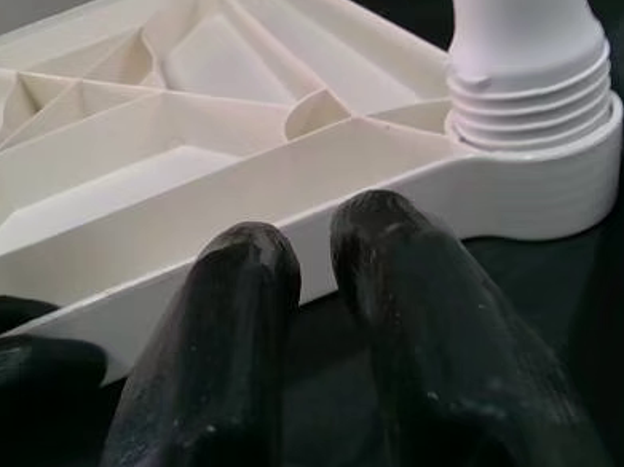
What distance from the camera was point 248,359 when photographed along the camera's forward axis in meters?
0.06

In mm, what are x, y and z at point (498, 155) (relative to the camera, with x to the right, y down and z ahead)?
(53, -23, 189)

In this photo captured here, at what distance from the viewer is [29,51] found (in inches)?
16.82

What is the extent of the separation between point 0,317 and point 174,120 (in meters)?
0.14

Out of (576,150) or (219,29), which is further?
(219,29)

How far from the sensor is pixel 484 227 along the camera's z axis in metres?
0.20

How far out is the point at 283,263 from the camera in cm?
8.5

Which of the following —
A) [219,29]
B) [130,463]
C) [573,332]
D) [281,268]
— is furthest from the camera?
[219,29]

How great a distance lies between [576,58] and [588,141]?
24 mm

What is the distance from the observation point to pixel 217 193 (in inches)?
8.03

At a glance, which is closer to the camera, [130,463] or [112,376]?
[130,463]

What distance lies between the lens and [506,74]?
0.18 metres

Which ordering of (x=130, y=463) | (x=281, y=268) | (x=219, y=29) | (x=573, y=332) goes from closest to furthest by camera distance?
(x=130, y=463) < (x=281, y=268) < (x=573, y=332) < (x=219, y=29)

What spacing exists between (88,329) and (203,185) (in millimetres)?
56

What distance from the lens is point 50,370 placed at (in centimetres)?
17.4

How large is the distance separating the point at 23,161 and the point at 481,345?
273 mm

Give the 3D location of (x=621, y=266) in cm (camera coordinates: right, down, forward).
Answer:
(8.5, 0.9, 18.7)

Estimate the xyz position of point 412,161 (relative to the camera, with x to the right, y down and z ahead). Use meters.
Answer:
(0.032, -0.023, 0.207)

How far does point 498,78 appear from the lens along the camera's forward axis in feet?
0.58

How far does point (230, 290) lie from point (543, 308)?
131 millimetres

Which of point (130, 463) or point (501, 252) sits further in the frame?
point (501, 252)

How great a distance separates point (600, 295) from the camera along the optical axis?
0.18m

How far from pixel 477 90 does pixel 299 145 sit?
5.6 cm
